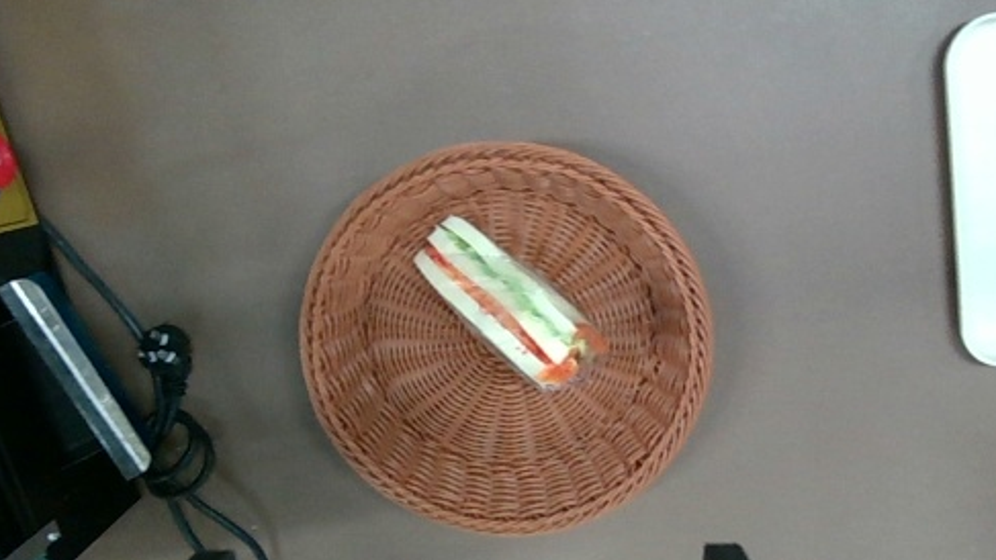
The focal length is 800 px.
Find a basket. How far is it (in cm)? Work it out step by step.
Pixel: (483, 452)
Edges: (301, 339), (710, 339)
Apparent span = 710 − 301 = 409 px
Real span ≈ 29.1 cm
Depth = focal length × real span / apparent span = 800 × 29.1 / 409 = 56.9 cm
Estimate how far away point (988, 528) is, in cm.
66.0
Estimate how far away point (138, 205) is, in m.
0.597
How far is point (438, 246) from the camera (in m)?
0.556
